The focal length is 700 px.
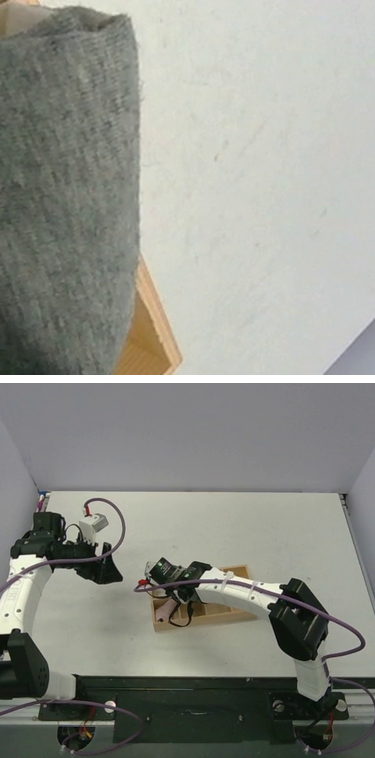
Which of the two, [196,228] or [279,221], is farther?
[279,221]

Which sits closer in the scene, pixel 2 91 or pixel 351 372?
pixel 2 91

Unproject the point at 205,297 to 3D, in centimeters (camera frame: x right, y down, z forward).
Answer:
(1.0, 6.7, 43.3)

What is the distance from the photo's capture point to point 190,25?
0.968 ft

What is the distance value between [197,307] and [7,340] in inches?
13.45

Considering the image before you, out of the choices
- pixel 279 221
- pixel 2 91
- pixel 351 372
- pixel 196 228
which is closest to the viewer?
pixel 2 91

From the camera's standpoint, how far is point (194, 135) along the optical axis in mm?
336

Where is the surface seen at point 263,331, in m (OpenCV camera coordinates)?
(0.056, 0.108, 0.542)

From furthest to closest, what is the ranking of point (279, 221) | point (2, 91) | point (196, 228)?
point (279, 221)
point (196, 228)
point (2, 91)

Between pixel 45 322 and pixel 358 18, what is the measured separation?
13.72 inches

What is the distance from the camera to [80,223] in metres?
0.09

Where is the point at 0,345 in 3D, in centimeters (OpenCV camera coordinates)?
(-2.6, 2.2, 9.5)

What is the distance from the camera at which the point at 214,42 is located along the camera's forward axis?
1.028ft

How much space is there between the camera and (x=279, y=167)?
42.6 centimetres

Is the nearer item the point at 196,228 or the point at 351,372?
the point at 196,228

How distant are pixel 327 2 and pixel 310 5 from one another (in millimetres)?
15

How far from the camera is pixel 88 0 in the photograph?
24.3cm

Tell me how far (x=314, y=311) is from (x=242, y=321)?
0.13 metres

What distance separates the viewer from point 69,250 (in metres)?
0.09

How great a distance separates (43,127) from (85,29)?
0.01 metres

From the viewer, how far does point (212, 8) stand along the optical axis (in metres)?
0.30

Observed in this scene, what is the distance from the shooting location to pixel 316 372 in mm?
727

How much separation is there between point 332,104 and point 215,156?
0.11 metres
